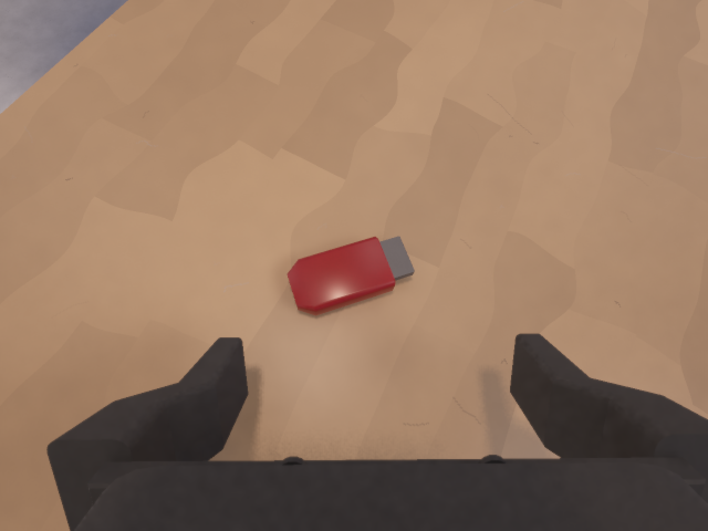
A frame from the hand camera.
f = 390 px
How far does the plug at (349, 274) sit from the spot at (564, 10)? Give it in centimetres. around 21.9 cm
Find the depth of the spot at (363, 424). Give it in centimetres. around 14.6 cm
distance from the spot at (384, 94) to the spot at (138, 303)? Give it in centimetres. around 15.3 cm
